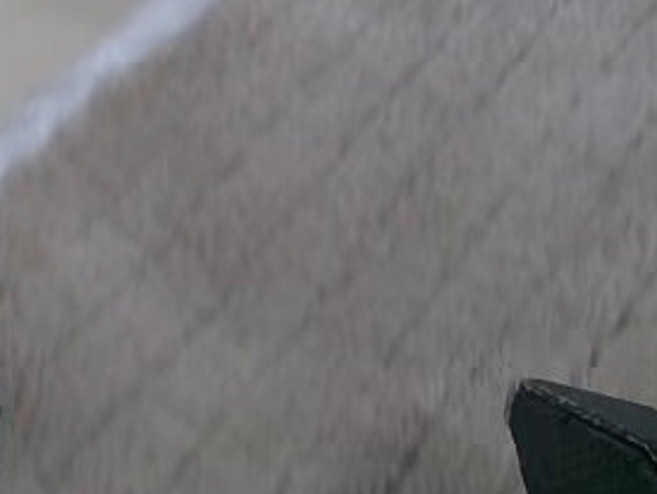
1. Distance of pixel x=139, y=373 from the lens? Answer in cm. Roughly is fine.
12
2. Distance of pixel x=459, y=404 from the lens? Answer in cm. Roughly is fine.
12
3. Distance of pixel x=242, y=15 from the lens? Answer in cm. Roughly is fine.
17
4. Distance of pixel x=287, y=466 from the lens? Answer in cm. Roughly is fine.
12
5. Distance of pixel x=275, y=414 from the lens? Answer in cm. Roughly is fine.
12
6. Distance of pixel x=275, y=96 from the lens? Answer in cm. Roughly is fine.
15
